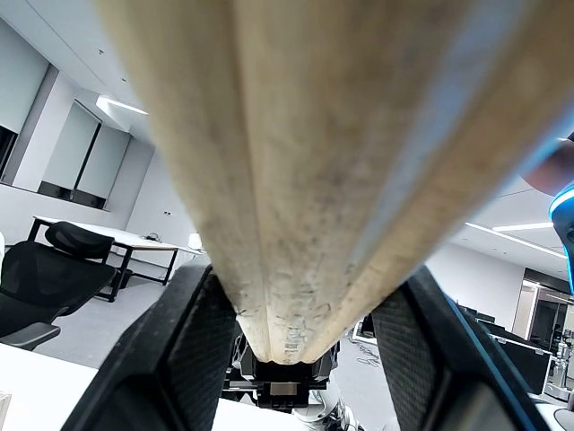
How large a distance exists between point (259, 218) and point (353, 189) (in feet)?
0.052

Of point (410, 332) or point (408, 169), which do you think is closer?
point (408, 169)

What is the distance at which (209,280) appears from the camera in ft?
0.226

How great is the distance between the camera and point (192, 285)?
0.067m

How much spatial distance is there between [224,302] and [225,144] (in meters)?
0.053

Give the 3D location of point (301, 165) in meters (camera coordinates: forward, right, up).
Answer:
(0.035, 0.001, 0.008)

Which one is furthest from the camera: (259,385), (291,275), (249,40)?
(259,385)

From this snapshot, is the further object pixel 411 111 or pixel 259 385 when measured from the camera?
pixel 259 385

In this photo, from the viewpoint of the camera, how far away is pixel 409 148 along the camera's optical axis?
3.3cm

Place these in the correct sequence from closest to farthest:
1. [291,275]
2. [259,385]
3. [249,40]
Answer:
[249,40]
[291,275]
[259,385]

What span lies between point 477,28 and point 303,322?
75 mm

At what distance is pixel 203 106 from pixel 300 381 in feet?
0.780

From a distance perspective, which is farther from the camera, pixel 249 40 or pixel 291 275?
pixel 291 275

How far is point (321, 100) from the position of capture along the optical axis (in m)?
0.030

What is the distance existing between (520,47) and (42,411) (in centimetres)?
67.9

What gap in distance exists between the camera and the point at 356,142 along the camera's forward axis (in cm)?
3.2

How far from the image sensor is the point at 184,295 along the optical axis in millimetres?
64

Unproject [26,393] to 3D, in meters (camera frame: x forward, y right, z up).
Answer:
(0.462, -0.467, -0.282)

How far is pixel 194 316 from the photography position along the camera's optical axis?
2.41 inches

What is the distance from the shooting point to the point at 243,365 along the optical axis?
8.48 inches

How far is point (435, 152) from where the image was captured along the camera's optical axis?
0.034 m

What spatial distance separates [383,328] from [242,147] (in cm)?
6.7

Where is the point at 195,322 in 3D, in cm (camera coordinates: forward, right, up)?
(6.1, -2.2, -2.0)
